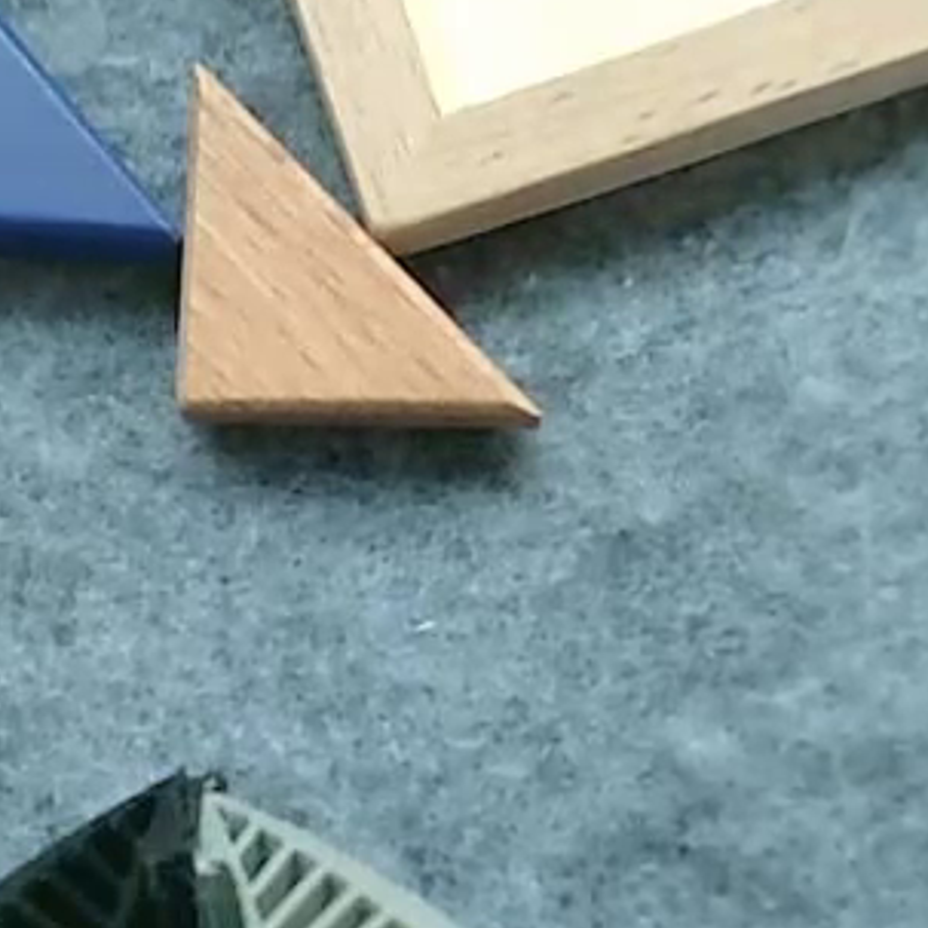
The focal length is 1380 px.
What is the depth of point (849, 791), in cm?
12.8
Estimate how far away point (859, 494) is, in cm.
13.0
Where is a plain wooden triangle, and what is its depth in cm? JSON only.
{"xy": [310, 326], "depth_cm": 13.0}
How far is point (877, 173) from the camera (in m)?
0.133
